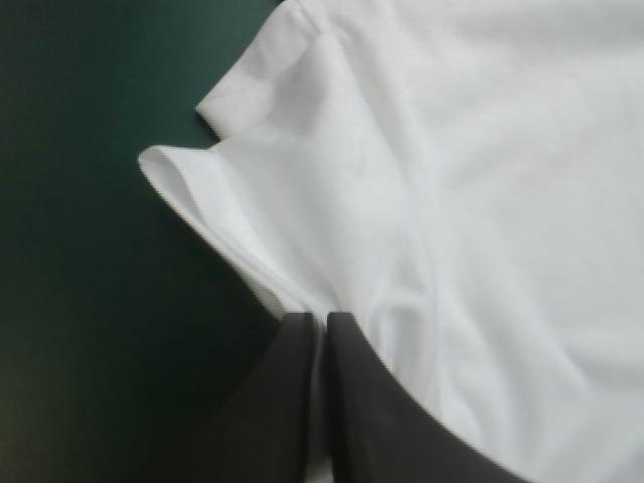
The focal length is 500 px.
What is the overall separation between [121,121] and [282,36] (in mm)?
64

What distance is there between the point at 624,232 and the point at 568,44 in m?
0.078

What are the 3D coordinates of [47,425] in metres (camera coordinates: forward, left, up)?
(0.147, 0.079, -0.061)

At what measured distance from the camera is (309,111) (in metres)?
0.169

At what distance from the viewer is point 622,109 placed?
0.663 ft

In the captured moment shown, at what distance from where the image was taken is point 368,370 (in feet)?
0.290

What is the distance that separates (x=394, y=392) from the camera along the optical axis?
0.267 ft

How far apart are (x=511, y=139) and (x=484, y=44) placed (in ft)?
0.129

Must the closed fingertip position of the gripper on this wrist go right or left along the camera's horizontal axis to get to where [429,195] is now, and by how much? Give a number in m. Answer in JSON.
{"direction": "right", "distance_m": 0.038}

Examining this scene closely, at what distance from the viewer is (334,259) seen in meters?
0.156

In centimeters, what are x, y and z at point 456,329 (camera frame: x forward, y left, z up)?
(17.2, -4.8, -3.9)

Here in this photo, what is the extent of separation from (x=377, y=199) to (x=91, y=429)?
11.3cm

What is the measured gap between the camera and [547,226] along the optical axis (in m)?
0.189

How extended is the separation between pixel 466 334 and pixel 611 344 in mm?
55

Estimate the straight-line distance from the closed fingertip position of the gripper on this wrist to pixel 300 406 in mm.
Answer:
40

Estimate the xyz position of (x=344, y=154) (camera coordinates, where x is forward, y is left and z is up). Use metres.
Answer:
(0.166, -0.009, 0.021)

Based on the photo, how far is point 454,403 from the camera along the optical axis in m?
0.166

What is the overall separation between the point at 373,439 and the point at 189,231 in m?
0.111

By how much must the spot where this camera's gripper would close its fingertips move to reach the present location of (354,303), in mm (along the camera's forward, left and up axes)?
(34, -10, 5)

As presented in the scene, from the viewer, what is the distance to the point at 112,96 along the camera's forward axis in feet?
0.552

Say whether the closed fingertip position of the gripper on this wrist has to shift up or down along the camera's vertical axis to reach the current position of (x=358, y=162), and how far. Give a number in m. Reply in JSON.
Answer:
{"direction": "up", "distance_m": 0.050}

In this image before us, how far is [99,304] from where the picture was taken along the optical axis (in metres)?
0.157
